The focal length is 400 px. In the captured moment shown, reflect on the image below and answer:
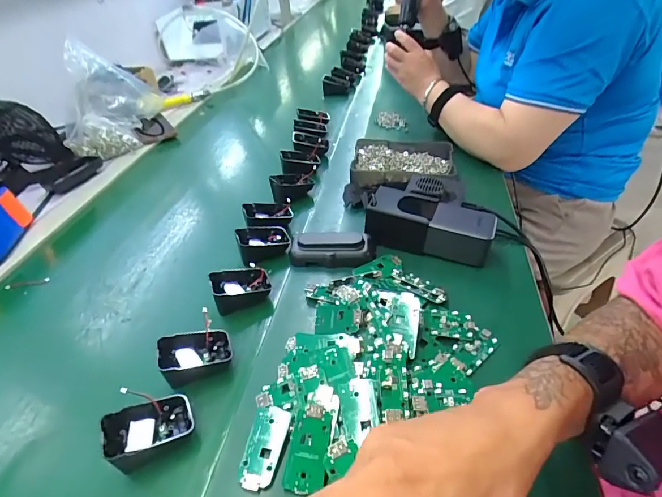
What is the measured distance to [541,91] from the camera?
631mm

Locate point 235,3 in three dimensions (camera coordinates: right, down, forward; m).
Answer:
(-0.345, -0.881, 1.437)

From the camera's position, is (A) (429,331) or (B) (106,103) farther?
(B) (106,103)

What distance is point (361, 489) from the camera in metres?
0.200

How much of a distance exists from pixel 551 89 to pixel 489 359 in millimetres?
467

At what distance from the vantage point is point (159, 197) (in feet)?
2.873

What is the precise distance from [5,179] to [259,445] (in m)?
0.753

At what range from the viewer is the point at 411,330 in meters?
0.394

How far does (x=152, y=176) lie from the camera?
2.798ft

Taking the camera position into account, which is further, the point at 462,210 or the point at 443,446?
the point at 462,210

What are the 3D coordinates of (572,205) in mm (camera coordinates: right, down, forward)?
(442, -79, 728)

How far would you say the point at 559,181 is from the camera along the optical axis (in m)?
0.729

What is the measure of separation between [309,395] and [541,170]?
2.006ft

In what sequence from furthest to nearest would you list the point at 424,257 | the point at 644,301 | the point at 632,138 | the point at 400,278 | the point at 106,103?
1. the point at 106,103
2. the point at 632,138
3. the point at 424,257
4. the point at 400,278
5. the point at 644,301

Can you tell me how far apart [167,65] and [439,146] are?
1193 millimetres

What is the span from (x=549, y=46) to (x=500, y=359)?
50.8 centimetres

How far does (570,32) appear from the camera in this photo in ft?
1.969

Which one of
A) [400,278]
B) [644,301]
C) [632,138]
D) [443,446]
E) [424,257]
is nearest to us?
[443,446]

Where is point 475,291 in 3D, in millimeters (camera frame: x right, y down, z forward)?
(169, 51, 466)

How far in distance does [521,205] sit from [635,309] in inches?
18.30

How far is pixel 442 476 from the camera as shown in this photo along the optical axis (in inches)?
7.84

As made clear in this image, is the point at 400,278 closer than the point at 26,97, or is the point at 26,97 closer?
the point at 400,278

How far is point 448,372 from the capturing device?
36.9cm
